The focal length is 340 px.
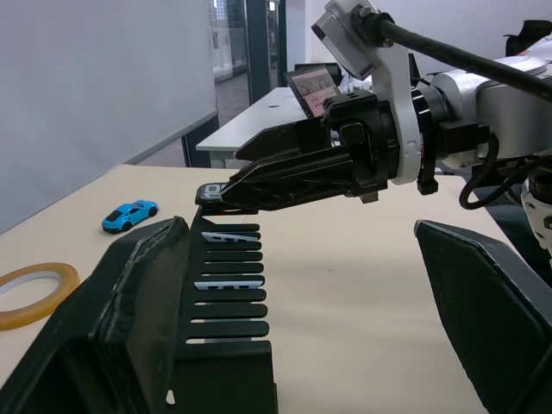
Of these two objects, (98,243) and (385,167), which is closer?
(385,167)

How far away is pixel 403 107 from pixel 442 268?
0.119m

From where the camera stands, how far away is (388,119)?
18.4 centimetres

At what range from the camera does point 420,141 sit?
0.624ft

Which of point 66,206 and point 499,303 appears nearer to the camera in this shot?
point 499,303

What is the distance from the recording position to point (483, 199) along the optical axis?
23.1cm

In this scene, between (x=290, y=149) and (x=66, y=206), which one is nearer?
(x=290, y=149)

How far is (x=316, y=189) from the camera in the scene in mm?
185

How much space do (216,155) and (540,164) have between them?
0.937 meters

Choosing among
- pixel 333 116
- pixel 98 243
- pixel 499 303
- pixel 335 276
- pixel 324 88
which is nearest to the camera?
pixel 499 303

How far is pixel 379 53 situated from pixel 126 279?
6.27 inches

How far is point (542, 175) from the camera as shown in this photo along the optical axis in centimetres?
21.0

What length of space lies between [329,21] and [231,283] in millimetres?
133

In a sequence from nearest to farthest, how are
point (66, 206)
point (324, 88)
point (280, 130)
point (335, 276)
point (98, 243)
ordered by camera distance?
point (280, 130) → point (335, 276) → point (98, 243) → point (66, 206) → point (324, 88)

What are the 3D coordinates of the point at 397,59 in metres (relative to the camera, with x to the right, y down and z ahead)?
(0.064, -0.076, 0.170)

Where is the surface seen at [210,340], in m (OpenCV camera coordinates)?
(-0.026, 0.055, 0.143)

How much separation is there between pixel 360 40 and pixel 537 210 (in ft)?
0.587

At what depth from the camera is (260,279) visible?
6.34 inches

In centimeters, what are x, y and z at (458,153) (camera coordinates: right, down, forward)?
(10.8, -3.2, 19.3)

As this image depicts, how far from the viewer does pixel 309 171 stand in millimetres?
179

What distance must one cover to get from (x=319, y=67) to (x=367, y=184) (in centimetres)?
111.9

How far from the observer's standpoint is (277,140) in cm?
23.1

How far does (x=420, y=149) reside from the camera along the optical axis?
189 mm
